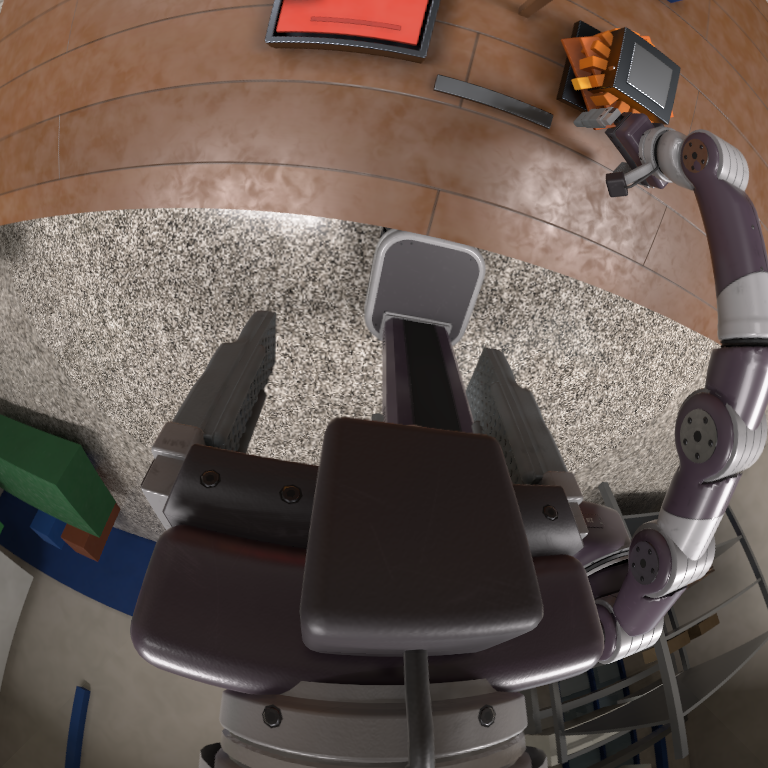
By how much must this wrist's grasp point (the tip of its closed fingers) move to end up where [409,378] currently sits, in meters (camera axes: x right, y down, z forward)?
(0.075, -0.001, 0.807)

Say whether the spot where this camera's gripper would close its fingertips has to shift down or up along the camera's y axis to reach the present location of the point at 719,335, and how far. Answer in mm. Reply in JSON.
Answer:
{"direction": "up", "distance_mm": 31}

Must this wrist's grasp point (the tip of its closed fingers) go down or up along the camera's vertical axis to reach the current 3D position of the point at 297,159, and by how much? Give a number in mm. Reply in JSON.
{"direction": "up", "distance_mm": 330}

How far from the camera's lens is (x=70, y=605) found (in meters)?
2.262

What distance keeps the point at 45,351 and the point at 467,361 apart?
2.831 meters

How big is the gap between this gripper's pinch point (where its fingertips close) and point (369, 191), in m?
0.426

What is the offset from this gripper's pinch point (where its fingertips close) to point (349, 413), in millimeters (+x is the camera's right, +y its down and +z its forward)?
(-190, 179, 1753)

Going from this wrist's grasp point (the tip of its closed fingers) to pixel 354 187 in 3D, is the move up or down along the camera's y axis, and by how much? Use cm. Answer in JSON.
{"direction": "up", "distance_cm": 28.9}

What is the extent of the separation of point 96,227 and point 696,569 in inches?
87.99

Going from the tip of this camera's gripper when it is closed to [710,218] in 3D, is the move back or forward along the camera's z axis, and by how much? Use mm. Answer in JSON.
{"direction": "forward", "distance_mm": 30}

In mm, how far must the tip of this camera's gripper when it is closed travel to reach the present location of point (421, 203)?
429

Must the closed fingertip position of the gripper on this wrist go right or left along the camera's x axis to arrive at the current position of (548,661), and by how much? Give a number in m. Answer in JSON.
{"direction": "right", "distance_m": 0.033}

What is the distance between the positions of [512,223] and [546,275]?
1.062 m

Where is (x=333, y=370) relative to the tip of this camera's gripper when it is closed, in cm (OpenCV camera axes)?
(-25.3, -5.4, 156.8)

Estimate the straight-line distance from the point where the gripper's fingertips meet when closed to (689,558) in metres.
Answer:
0.394

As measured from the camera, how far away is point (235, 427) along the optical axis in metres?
0.104

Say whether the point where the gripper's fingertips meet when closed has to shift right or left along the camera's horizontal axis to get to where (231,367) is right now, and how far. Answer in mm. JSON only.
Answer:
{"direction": "left", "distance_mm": 48}

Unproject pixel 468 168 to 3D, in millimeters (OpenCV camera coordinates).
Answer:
(130, -333, 447)

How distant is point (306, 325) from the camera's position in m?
1.563

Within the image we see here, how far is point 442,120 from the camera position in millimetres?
401
